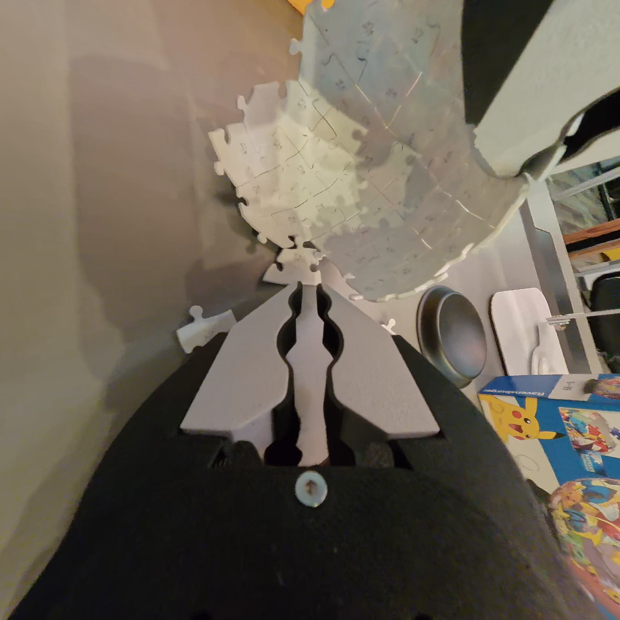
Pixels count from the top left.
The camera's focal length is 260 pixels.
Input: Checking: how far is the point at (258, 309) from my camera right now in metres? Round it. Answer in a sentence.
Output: The camera is 0.11 m from the point at (258, 309).
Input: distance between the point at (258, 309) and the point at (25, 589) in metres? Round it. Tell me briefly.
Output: About 0.11 m.
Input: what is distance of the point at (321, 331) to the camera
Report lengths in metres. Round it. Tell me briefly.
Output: 0.16 m.
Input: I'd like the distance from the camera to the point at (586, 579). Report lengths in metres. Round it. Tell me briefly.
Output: 0.20 m, roughly.
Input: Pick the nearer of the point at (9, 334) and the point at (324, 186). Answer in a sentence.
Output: The point at (9, 334) is the nearer one.
